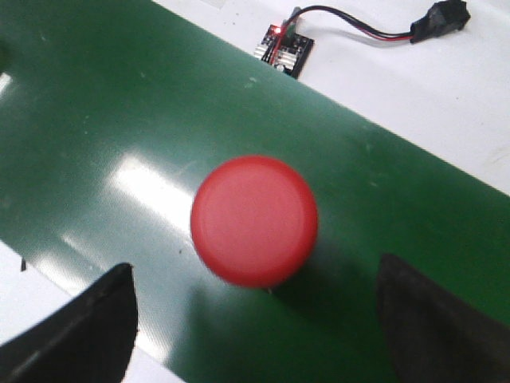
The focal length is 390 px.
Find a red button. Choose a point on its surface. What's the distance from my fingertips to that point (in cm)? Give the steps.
Where the fingertips would meet: at (262, 290), depth: about 11.7 cm
Red button: at (253, 211), depth: about 11.1 cm
Forward = object depth - fingertip depth = 11.1 - 11.7 = -0.6 cm
Right of the fingertips: about -0.3 cm
Down from the fingertips: about -2.4 cm
Straight-line distance = sqrt(forward^2 + right^2 + down^2) = sqrt((-0.6)^2 + (-0.3)^2 + (-2.4)^2) = 2.5 cm
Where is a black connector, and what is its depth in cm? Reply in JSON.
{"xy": [447, 16], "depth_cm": 27.7}
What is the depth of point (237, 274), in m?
0.11
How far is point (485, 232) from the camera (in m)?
0.18
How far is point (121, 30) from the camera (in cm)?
21.8
